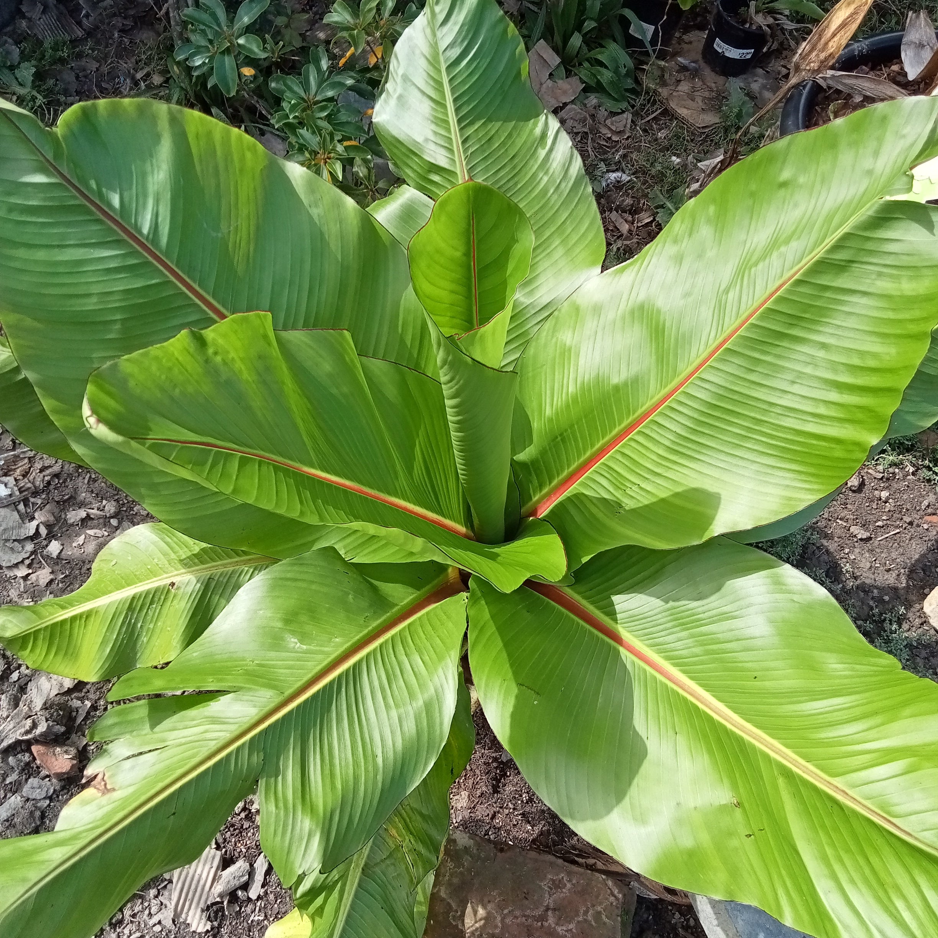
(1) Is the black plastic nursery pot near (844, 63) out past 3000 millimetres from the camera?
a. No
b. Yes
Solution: a
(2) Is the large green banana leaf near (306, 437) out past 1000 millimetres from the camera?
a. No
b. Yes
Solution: a
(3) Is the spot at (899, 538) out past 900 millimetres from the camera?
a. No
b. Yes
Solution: b
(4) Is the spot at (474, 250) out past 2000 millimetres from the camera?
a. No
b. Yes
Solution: a
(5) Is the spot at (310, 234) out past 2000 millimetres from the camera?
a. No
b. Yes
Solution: a
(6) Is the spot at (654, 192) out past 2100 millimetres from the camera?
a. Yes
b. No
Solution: b
